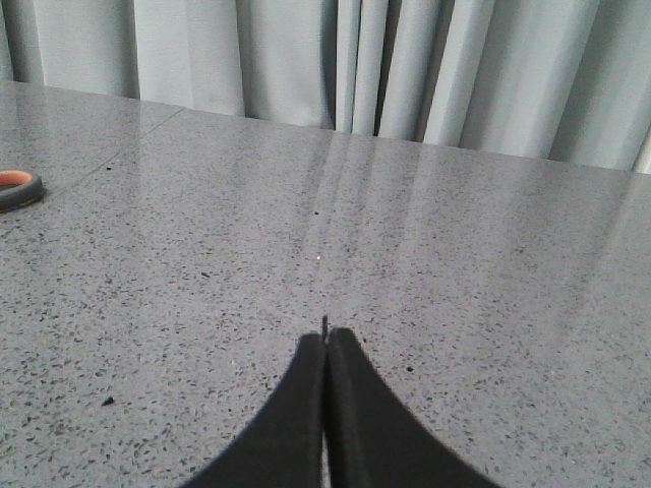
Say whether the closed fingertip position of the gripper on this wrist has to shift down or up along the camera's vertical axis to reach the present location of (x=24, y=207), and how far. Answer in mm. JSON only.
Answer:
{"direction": "up", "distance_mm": 48}

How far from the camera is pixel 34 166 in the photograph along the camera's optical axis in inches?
15.33

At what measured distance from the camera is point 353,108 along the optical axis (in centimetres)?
63.1

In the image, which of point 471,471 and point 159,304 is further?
point 159,304

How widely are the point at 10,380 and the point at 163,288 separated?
0.275 feet

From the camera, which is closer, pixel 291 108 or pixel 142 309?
pixel 142 309

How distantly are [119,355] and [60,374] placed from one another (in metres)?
0.023

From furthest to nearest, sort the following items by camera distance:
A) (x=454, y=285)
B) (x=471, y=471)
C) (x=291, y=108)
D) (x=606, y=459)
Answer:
1. (x=291, y=108)
2. (x=454, y=285)
3. (x=606, y=459)
4. (x=471, y=471)

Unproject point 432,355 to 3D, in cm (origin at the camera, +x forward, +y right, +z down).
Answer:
(24.8, 5.1, 6.1)

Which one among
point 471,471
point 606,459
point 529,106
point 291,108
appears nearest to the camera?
point 471,471

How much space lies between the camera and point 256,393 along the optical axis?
0.210 m

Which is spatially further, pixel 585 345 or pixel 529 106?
pixel 529 106

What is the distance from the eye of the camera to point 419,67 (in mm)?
612

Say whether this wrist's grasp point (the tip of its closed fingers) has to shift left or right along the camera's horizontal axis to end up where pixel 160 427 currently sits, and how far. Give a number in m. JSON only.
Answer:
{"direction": "left", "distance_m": 0.064}

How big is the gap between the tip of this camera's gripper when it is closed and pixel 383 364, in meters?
0.126

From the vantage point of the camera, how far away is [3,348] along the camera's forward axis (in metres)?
0.215

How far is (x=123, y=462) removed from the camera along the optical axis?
17.5cm

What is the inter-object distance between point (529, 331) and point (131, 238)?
241 millimetres

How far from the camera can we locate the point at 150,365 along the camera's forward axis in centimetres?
21.7

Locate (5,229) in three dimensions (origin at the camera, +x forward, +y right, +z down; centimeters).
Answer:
(30.1, -19.4, -0.2)

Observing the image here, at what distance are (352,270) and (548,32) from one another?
435 millimetres

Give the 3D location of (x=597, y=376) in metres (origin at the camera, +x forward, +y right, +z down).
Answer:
(0.250, 0.134, 0.071)

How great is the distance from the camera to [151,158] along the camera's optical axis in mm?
439

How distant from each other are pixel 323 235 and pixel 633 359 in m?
0.195

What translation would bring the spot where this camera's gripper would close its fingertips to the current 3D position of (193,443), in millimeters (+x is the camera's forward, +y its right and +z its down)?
(67, -51, 46)

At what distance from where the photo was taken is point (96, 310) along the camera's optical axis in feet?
0.803

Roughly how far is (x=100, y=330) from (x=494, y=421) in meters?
0.181
